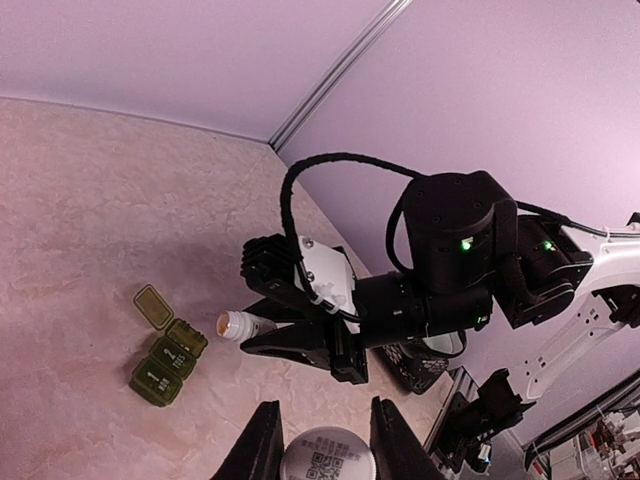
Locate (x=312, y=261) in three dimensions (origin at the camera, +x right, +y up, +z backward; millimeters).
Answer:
(-5, -13, -218)

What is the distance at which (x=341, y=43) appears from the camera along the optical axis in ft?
2.52

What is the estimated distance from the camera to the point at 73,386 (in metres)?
0.22

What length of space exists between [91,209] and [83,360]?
0.625 ft

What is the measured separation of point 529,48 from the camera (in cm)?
59.6

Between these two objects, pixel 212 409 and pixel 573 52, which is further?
pixel 573 52

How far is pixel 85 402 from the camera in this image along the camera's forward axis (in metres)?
0.22

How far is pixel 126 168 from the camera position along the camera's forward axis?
1.454 feet

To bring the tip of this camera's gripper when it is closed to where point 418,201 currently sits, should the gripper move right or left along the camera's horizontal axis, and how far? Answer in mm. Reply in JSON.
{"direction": "right", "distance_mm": 56}

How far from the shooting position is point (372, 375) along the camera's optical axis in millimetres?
505

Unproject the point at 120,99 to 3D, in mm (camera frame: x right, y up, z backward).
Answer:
(-358, 252, -527)

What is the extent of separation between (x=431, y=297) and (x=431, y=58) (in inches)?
27.10

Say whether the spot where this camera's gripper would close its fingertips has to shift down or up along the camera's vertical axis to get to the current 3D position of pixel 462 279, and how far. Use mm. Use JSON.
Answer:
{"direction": "up", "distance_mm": 25}

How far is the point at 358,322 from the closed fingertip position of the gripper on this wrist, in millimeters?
147

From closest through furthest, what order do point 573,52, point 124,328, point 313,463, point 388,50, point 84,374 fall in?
point 313,463, point 84,374, point 124,328, point 573,52, point 388,50

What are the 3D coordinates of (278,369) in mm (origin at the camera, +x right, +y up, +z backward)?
(-50, -151, -395)

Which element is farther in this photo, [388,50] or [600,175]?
[388,50]

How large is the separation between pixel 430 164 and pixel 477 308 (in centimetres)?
57.3

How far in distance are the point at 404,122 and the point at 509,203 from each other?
2.107 ft

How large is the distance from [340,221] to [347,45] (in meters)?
0.45

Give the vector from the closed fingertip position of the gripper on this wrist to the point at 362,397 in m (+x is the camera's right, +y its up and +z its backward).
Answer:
(0.056, -0.165, -0.358)

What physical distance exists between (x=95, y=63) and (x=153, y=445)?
0.55 m

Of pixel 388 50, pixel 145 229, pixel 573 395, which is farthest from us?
pixel 388 50

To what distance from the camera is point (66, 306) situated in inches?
10.25

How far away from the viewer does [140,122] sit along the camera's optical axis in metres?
0.54

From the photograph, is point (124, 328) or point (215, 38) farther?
point (215, 38)

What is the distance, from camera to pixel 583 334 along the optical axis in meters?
0.39
